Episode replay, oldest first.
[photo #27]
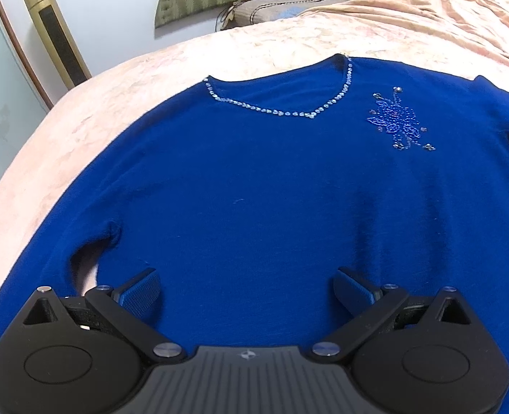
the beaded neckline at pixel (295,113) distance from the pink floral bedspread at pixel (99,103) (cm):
39
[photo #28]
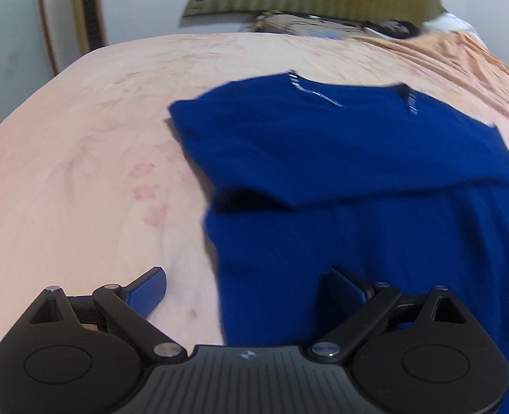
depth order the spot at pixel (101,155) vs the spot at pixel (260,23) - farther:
spot at pixel (260,23)
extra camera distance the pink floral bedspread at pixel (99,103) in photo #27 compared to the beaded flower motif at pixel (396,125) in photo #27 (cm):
19
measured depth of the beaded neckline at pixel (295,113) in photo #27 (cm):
28
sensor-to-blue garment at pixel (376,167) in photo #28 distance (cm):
22
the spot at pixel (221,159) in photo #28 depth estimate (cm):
20
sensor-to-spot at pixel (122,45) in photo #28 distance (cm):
53
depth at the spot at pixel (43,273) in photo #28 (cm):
13
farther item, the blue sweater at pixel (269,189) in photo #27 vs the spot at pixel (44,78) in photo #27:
spot at pixel (44,78) in photo #27
